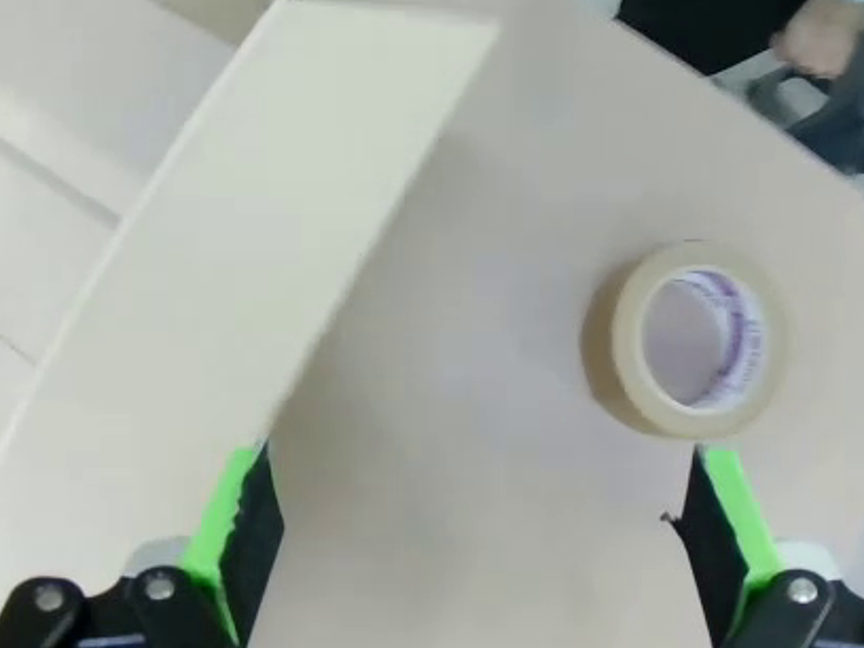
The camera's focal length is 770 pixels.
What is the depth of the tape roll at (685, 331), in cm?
41.1
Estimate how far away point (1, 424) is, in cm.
40.2
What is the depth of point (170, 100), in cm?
44.1
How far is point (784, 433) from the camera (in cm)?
41.9
